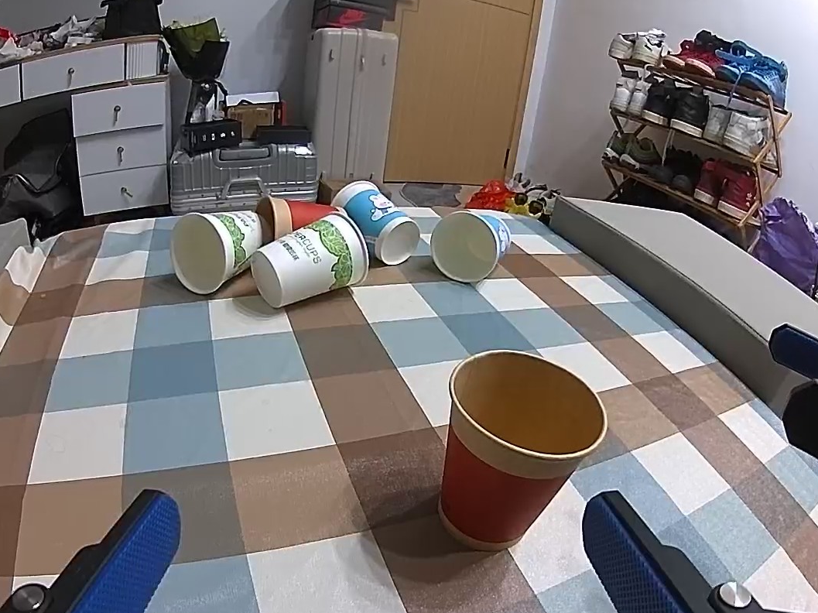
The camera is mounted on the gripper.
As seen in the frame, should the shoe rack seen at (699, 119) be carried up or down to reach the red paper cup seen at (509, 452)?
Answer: down
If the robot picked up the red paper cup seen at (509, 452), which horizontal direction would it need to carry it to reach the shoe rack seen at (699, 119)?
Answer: right
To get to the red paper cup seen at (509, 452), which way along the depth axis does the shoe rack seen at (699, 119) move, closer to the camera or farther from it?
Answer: closer
